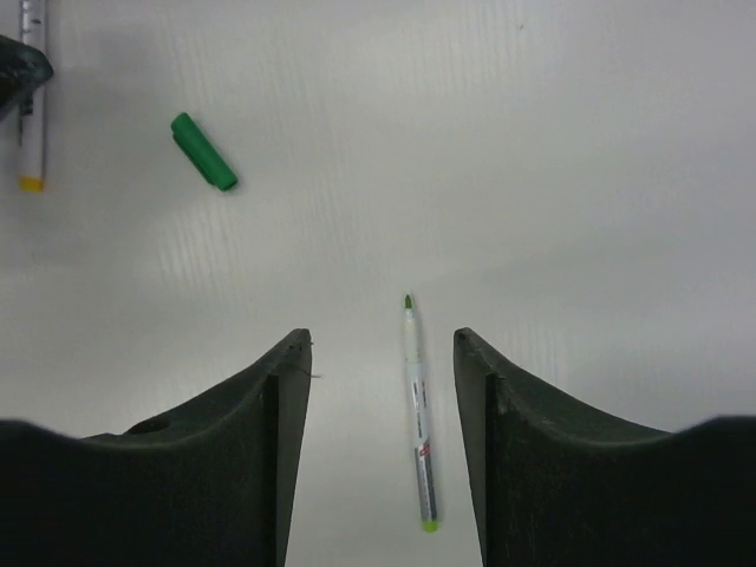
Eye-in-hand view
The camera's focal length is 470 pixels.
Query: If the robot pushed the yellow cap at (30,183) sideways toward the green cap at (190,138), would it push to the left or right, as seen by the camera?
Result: right
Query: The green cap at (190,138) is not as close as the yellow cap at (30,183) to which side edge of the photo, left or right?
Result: left
